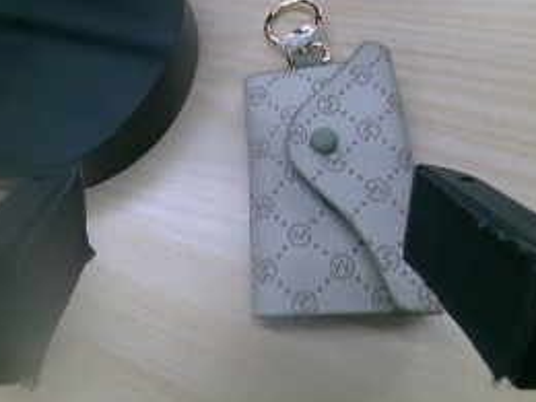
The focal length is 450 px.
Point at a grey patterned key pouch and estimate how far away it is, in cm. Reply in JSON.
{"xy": [328, 143], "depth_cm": 16.6}
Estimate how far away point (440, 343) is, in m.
0.161
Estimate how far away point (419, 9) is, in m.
0.210
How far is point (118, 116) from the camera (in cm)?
22.4
